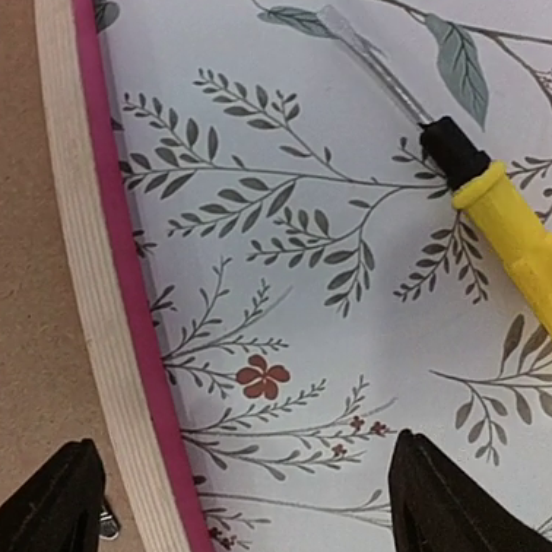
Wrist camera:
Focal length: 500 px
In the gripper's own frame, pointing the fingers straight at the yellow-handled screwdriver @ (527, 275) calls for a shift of 0.08 metres to the right and 0.02 metres up.
